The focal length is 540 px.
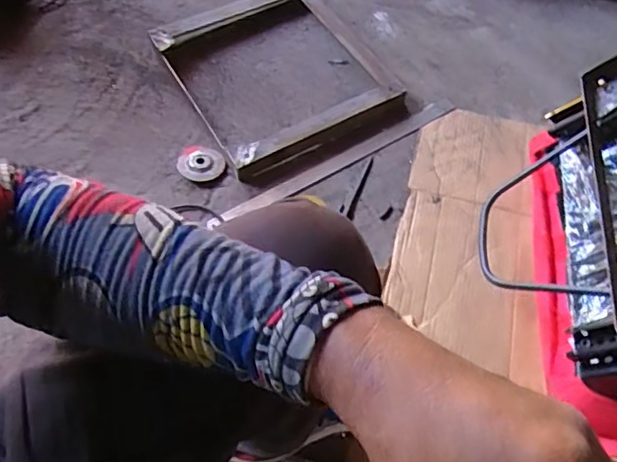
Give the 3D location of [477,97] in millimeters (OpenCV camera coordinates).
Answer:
(347, -274, 1092)

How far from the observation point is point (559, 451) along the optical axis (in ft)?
0.623

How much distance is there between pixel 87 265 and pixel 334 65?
94.7 cm

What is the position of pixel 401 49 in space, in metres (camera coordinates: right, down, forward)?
(0.199, -0.388, 1.142)

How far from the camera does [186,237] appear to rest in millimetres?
266

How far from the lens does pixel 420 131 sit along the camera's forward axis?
3.366 feet

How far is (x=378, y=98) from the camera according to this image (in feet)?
3.361

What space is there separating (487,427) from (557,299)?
621 millimetres

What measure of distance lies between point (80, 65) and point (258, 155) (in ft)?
1.608

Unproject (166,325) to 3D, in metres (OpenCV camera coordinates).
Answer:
(-0.067, 0.044, 0.259)

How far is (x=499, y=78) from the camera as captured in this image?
111.4cm

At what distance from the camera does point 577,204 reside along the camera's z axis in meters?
0.824

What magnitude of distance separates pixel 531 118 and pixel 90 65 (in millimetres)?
913

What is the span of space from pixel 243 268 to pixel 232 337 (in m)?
0.032

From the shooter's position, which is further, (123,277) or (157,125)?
(157,125)

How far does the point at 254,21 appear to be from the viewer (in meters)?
1.191

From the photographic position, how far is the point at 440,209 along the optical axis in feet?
3.078

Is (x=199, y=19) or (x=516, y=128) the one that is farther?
(x=199, y=19)

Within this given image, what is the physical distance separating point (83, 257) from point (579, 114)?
75.2cm

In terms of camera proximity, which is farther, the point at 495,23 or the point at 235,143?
the point at 495,23

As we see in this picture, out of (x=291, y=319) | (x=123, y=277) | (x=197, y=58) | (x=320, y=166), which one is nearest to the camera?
(x=291, y=319)

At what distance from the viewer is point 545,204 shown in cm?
88.3

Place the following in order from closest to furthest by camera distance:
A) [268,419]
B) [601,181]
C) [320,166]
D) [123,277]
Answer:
[123,277], [268,419], [601,181], [320,166]
